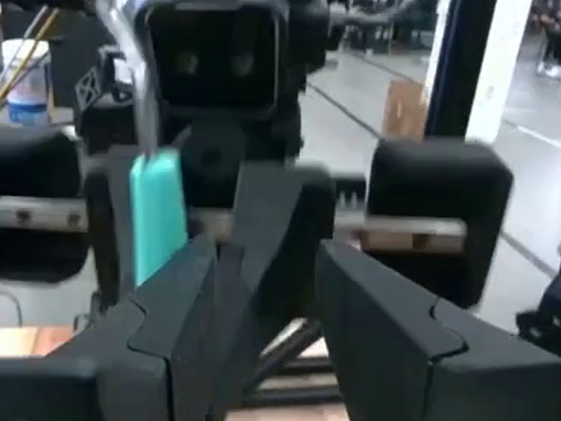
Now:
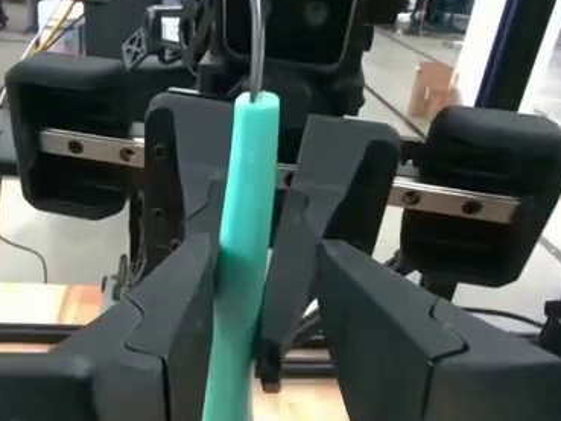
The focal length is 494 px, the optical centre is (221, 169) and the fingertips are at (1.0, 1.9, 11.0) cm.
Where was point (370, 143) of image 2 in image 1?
[303, 186]
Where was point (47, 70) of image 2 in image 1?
out of view
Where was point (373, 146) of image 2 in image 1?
[307, 189]
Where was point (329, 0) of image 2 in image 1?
[252, 49]
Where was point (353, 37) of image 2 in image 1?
[282, 82]
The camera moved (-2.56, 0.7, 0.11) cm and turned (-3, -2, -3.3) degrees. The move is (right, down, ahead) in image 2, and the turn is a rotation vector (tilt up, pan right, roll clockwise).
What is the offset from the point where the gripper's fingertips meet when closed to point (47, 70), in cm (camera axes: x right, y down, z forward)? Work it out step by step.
In image 1: out of view, so can't triangulate
Depth by eye ≈ 16.6 cm
Right of the camera = (x − centre x) × depth ÷ focal length = (47 − 221) × 16.6 ÷ 494 = -5.8 cm
Down from the camera = (y − centre y) × depth ÷ focal length = (70 − 169) × 16.6 ÷ 494 = -3.3 cm
From the fingertips = (right, down, depth) − fingertips = (-5.8, -3.3, 16.6) − (1.0, 1.9, 11.0) = (-6.8, -5.2, 5.6) cm
If I closed now, would that point be between the fingertips? no
